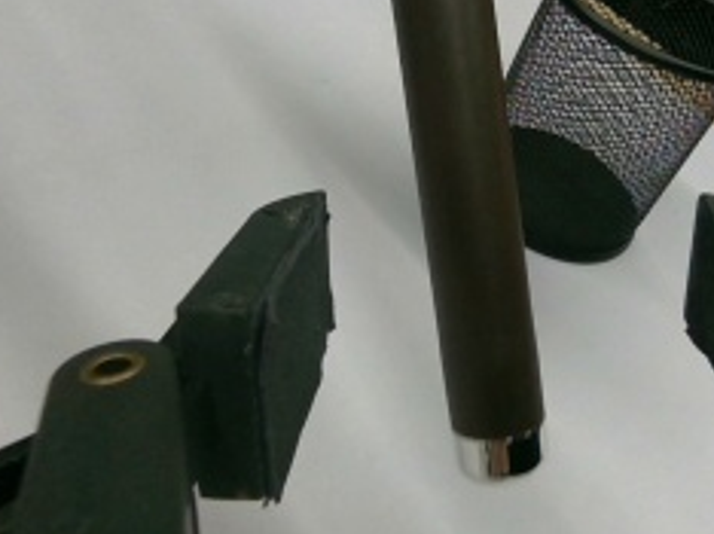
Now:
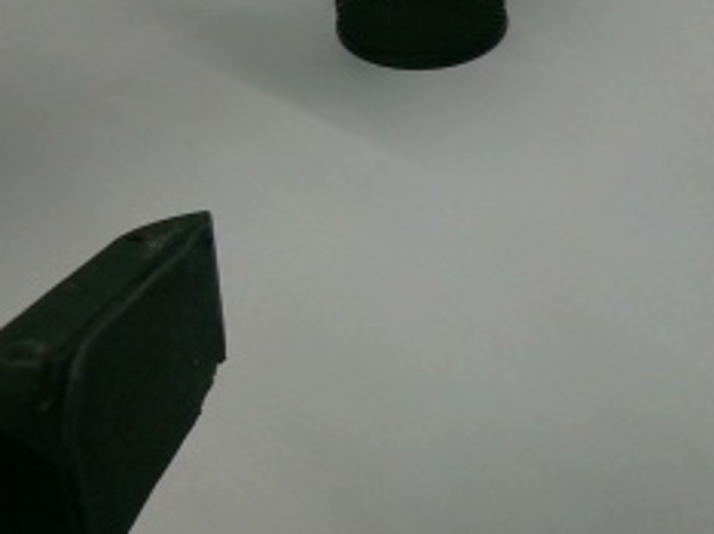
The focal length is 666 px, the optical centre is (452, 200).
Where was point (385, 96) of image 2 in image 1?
hidden
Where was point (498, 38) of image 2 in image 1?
[613, 236]
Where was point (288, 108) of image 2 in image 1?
[387, 239]
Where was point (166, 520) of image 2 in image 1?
out of view
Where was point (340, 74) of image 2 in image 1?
hidden
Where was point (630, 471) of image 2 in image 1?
out of view
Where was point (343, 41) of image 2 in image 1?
hidden
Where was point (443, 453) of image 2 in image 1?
out of view
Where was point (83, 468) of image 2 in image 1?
on the gripper
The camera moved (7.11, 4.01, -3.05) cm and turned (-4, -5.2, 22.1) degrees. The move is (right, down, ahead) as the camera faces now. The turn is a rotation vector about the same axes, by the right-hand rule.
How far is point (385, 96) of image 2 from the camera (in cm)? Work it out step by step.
In image 1: hidden, so can't triangulate
Depth ~ 28.4 cm
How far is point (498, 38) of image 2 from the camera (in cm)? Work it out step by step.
In image 1: (613, 236)
Lens distortion: small
Without the rotation = (613, 236) rotated by (4, 5.2, -22.1) degrees = (670, 114)
Disparity in x = 670 - 498 = 172 px
Pixels from centre = 670 - 452 = 218 px
Depth = (focal length * move right - pixels from centre * move ahead) / disparity = (666 * 7.11 - 218 * (-3.05)) / 172 = (4735.26 - (-664.9)) / 172 = 5400.16 / 172 = 31.4 cm
